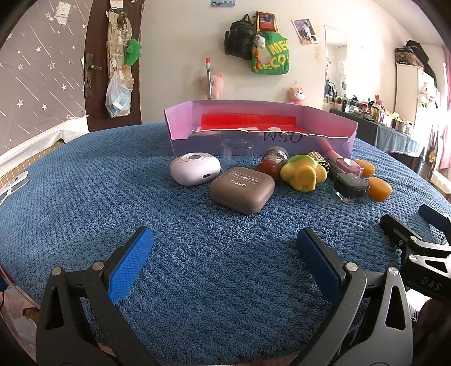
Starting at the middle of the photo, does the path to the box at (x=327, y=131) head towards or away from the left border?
away from
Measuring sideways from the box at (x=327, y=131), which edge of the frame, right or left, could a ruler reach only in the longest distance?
left
